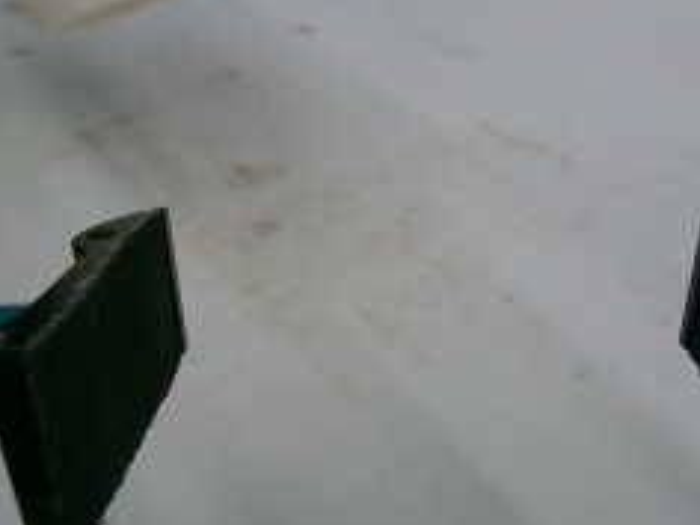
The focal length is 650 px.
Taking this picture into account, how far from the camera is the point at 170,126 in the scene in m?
0.27

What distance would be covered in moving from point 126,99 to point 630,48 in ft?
0.74

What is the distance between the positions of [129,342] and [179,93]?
0.22 m

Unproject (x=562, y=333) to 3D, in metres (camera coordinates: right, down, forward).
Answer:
(0.061, 0.020, 0.181)

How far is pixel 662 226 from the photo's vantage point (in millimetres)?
209

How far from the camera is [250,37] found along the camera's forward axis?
12.52 inches

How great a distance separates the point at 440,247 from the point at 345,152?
6.2 cm

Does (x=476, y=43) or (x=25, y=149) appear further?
(x=476, y=43)

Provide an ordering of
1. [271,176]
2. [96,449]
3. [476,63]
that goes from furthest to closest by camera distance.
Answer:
[476,63]
[271,176]
[96,449]

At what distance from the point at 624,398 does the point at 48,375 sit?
143mm

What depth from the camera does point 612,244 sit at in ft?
0.67

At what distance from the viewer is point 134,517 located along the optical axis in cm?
15.2

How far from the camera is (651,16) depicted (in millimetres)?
314

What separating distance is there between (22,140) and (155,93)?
5.7 cm

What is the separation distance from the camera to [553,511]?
5.72 inches

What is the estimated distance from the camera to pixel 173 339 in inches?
4.10

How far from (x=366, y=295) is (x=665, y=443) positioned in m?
0.09

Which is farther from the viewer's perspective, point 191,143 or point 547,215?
point 191,143

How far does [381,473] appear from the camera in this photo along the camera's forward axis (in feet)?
0.51

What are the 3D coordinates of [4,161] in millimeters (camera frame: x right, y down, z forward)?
(-133, -39, 256)

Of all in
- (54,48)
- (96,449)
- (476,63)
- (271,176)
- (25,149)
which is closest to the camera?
(96,449)

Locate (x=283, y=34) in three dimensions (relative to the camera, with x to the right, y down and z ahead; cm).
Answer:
(-3.2, -11.2, 32.0)

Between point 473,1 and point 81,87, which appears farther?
point 473,1
